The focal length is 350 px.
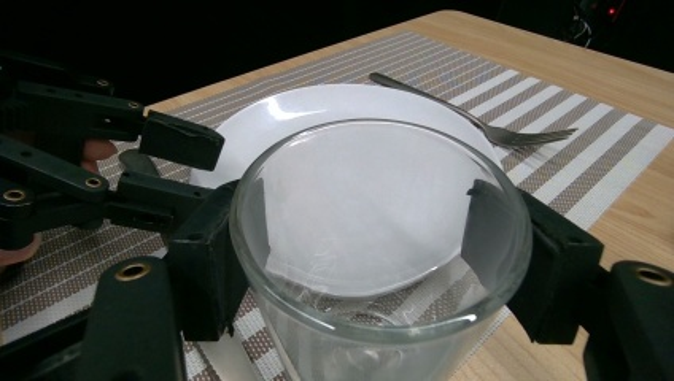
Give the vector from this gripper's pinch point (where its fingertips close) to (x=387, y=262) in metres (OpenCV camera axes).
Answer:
(0.011, 0.019, 0.018)

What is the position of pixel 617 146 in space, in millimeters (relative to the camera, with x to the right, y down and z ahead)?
(219, -35, 266)

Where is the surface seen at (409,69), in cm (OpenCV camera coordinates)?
(7.9, -13.1, 36.7)

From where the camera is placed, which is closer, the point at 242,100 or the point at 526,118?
the point at 526,118

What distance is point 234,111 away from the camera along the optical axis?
310 mm

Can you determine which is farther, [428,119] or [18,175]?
[428,119]

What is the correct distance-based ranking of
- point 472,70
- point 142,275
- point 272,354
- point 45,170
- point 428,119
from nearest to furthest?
1. point 142,275
2. point 45,170
3. point 272,354
4. point 428,119
5. point 472,70

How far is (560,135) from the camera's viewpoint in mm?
254

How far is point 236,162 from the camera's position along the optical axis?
0.246 m

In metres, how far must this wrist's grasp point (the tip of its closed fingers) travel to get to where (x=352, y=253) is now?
0.023

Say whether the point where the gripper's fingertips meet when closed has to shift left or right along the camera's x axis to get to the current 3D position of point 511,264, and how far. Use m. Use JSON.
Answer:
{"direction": "right", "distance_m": 0.026}

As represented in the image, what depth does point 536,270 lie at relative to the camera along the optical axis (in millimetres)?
76

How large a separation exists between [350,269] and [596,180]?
209 millimetres

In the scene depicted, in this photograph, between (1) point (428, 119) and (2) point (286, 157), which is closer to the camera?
(2) point (286, 157)

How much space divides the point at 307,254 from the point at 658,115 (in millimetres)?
350

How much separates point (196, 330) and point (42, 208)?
81mm

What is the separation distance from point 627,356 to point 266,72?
0.367 m

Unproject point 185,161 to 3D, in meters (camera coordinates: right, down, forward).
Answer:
(-0.085, -0.017, 0.194)

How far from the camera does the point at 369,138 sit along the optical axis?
0.339ft

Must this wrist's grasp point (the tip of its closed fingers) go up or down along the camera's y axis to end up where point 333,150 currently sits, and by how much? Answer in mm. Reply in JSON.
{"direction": "up", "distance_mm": 21}

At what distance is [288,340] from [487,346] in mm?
126

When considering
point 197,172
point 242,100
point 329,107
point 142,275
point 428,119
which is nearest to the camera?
point 142,275

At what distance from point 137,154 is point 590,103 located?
38.9cm

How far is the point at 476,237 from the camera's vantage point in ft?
0.302

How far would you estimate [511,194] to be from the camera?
8.0 centimetres

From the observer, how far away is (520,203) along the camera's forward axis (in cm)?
7.7

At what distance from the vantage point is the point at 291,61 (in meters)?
0.384
